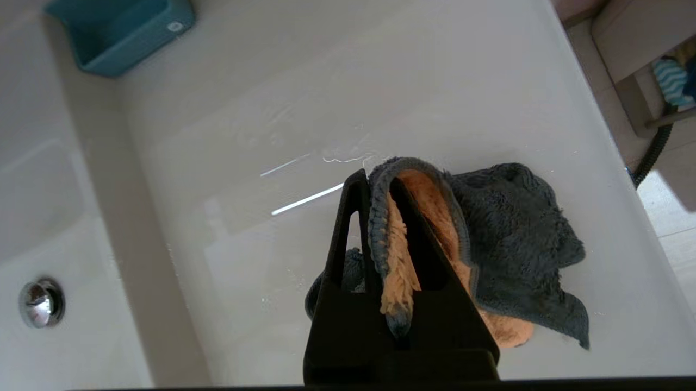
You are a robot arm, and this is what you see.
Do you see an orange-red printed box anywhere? No.
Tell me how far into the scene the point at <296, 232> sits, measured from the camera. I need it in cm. 31.4 centimetres.
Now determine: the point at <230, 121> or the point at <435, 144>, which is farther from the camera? The point at <230, 121>.
